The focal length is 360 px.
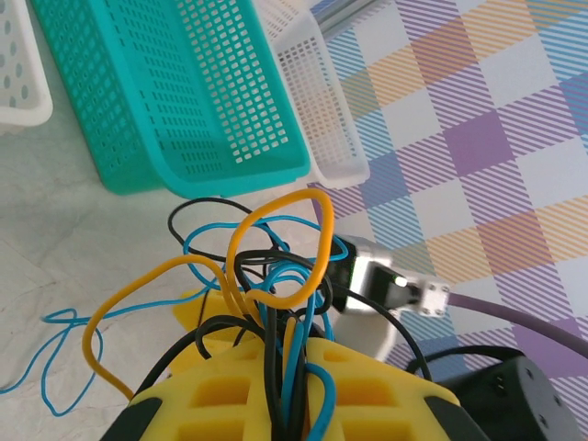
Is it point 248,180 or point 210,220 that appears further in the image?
point 210,220

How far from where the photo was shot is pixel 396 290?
0.20 m

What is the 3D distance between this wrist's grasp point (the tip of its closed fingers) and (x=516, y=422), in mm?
153

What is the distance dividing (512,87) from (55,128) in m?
0.64

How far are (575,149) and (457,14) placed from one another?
297mm

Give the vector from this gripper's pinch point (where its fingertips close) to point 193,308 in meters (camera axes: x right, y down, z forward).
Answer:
(-0.058, 0.017, 0.125)

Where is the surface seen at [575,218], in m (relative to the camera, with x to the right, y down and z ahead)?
(0.438, -0.005, 0.546)

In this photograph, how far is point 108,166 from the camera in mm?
305

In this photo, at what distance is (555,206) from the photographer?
558 mm

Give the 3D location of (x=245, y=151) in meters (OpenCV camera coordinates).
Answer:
(-0.057, -0.094, 0.482)

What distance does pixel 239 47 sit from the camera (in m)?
0.47

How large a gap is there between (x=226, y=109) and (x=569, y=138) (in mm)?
517

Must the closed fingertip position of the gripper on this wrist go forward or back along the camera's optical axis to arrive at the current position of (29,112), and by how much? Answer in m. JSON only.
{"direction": "forward", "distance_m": 0.114}

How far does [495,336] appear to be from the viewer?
0.60 meters

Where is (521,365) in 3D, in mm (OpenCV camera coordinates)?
(128, 79, 197)

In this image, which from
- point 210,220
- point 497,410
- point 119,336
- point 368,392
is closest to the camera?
point 368,392

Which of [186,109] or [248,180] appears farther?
[186,109]

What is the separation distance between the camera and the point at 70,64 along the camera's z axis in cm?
29.9

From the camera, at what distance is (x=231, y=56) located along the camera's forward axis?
47.3 centimetres

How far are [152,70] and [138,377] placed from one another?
13.00 inches

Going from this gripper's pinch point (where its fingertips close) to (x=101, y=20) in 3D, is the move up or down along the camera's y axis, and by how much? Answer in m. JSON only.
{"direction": "up", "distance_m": 0.171}

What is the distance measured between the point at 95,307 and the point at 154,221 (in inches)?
4.07

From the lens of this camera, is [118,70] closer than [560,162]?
Yes

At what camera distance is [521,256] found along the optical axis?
1.909 ft

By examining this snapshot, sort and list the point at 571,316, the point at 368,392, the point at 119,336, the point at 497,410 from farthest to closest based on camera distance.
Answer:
the point at 571,316
the point at 119,336
the point at 497,410
the point at 368,392

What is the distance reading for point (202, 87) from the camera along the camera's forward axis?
485mm

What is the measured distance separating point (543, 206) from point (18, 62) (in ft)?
2.20
